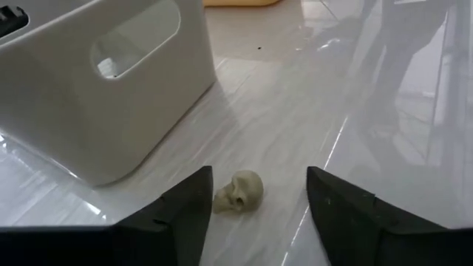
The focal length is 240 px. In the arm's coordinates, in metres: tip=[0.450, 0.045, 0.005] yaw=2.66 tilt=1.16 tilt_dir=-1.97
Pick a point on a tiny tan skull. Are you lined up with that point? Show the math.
Tiny tan skull: at (240, 193)
Going straight down, the gripper lands at: (260, 176)
Error right in the picture ≈ -0.009 m
Error up in the picture ≈ -0.008 m
Picture right, in the arm's axes = (cos(yaw), sin(yaw)) = (cos(2.66), sin(2.66)) = (-0.886, 0.463)
Picture up, in the arm's axes = (-sin(yaw), cos(yaw)) = (-0.463, -0.886)
Move = error right * picture right + error up * picture up = -0.009 * (-0.886, 0.463) + (-0.008) * (-0.463, -0.886) = (0.012, 0.003) m
New position = tip + move = (0.450, 0.045) + (0.012, 0.003) = (0.462, 0.048) m
Distance to move = sqrt(0.012^2 + 0.003^2) = 0.012 m
Lined up (within 0.02 m)? 0.012 < 0.02, so yes
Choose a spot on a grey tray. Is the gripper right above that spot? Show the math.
Grey tray: at (97, 88)
Going straight down, the gripper lands at: (260, 176)
Error right in the picture ≈ -0.063 m
Error up in the picture ≈ 0.022 m
Picture right, in the arm's axes = (cos(yaw), sin(yaw)) = (cos(2.66), sin(2.66)) = (-0.886, 0.463)
Picture up, in the arm's axes = (-sin(yaw), cos(yaw)) = (-0.463, -0.886)
Move = error right * picture right + error up * picture up = -0.063 * (-0.886, 0.463) + 0.022 * (-0.463, -0.886) = (0.046, -0.049) m
New position = tip + move = (0.450, 0.045) + (0.046, -0.049) = (0.496, -0.004) m
Distance to move = sqrt(0.046^2 + (-0.049)^2) = 0.067 m
Lined up (within 0.02 m)? 0.067 >= 0.02, so no
